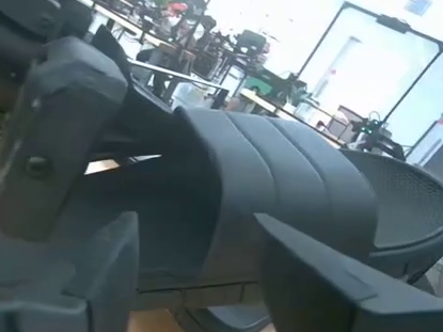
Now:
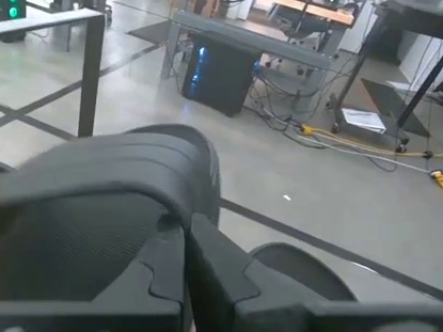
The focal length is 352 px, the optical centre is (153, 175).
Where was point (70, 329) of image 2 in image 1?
on the gripper
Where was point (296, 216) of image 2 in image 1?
hidden
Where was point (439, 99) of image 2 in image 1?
out of view
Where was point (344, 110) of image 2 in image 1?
hidden
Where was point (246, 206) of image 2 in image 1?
hidden
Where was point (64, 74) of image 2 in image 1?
hidden
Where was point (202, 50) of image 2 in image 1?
hidden
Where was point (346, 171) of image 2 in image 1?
hidden
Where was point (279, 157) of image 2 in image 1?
hidden
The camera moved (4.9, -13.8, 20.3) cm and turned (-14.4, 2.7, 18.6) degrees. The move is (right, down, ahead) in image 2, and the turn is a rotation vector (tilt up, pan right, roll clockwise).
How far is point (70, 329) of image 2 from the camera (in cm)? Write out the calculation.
In image 1: it moves with the camera, so can't triangulate
Depth by eye ≈ 3.7 cm
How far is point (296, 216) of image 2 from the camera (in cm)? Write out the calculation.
In image 1: hidden, so can't triangulate
Depth by eye ≈ 187.7 cm
